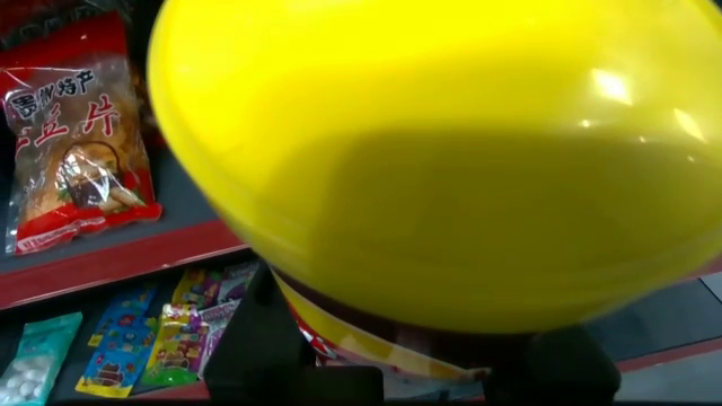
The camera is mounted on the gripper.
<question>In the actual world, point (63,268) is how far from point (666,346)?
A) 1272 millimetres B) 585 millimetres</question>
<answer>A</answer>
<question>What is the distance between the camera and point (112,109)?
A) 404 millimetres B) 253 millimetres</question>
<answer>A</answer>
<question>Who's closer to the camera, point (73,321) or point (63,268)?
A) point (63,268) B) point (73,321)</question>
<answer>A</answer>
